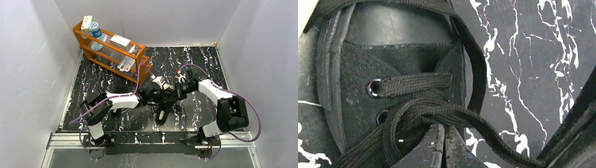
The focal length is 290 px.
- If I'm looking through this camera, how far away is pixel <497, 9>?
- 9.6 in.
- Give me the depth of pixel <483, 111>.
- 9.4 in.
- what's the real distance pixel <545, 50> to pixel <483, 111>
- 3.9 in.
